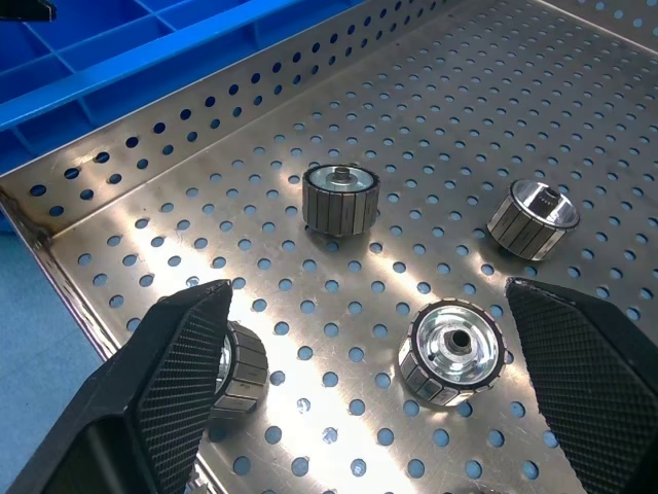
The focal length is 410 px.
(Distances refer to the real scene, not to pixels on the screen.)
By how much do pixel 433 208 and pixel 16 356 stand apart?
21.3 centimetres

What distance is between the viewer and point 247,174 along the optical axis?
0.239 m

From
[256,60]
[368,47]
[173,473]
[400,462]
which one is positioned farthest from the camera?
[368,47]

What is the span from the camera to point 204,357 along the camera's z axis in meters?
0.082

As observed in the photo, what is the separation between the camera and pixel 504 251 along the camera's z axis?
221 mm

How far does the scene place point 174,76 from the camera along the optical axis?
0.673ft

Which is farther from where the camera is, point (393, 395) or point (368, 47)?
point (368, 47)

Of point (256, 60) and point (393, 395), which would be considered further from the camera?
point (256, 60)

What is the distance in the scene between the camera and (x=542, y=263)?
0.714ft

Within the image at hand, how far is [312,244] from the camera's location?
216mm

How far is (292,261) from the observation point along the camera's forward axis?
0.210 m

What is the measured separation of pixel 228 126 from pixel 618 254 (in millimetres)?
234

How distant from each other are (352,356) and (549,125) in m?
0.214

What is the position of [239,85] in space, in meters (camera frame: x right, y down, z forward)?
(-0.049, -0.092, 0.234)

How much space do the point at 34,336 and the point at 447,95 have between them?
28.3 centimetres

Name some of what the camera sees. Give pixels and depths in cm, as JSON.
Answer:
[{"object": "roller", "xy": [452, 355], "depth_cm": 16.0}]

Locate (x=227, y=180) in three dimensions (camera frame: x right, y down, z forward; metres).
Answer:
(-0.056, -0.038, 0.236)

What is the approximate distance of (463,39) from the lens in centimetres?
32.8
